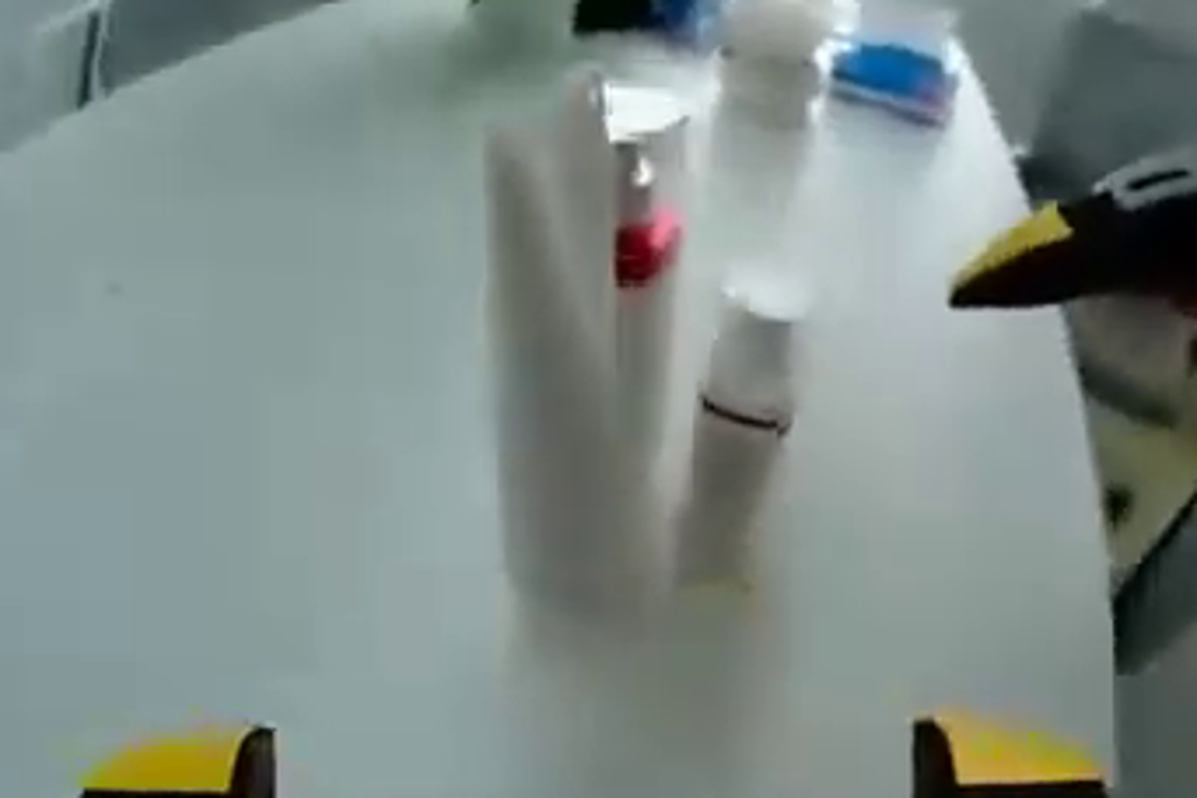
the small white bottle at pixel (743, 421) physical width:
2.8 centimeters.
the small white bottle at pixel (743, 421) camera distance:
23.0 centimeters.
